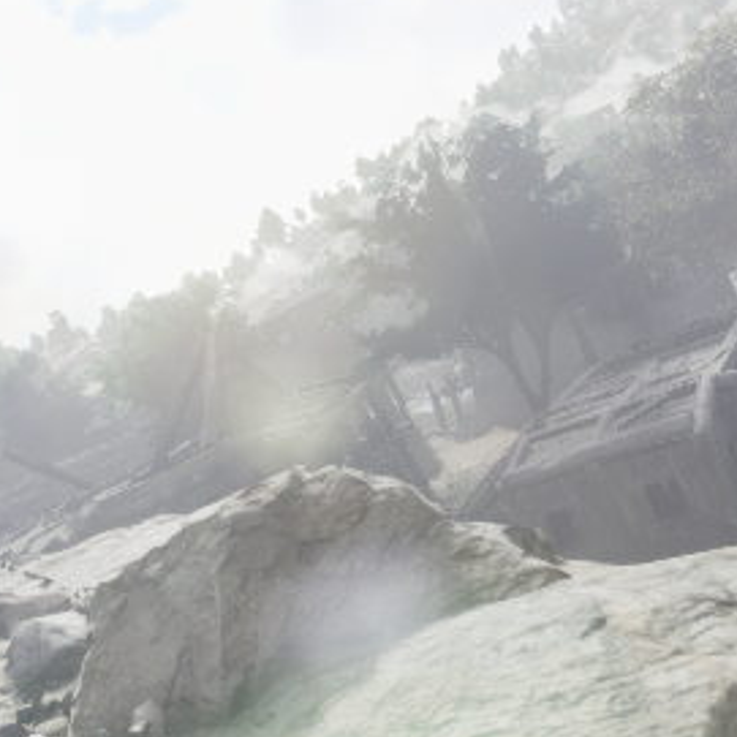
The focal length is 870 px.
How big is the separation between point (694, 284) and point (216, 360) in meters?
25.0

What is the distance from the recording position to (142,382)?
4111cm

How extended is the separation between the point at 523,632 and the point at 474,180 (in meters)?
34.9

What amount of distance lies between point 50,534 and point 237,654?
24.1 m

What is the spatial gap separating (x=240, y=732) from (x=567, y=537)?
2036 cm

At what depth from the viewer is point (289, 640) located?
276cm

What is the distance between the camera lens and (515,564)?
297cm

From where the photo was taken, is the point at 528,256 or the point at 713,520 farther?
the point at 528,256

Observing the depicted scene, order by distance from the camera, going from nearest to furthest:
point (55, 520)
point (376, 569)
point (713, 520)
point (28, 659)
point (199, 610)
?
point (199, 610) → point (376, 569) → point (28, 659) → point (713, 520) → point (55, 520)

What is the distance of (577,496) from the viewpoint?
19.3 meters

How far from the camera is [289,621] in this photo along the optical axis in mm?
2802

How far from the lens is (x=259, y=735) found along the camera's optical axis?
2.38 m

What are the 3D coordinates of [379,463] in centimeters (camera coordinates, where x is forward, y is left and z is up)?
(2864, -30, -330)

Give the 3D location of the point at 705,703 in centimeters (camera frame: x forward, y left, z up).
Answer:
(164, -65, -66)

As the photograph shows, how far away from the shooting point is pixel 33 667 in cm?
400

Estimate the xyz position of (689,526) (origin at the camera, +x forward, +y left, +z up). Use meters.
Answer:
(18.21, -6.65, -3.40)

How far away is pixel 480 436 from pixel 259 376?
14715mm

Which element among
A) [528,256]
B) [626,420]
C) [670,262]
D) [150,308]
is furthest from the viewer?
[670,262]

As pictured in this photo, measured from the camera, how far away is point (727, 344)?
2230cm

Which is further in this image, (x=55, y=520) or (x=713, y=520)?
(x=55, y=520)

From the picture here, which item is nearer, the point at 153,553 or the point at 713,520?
the point at 153,553

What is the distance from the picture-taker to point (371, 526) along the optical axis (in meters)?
3.13

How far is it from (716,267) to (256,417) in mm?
26348
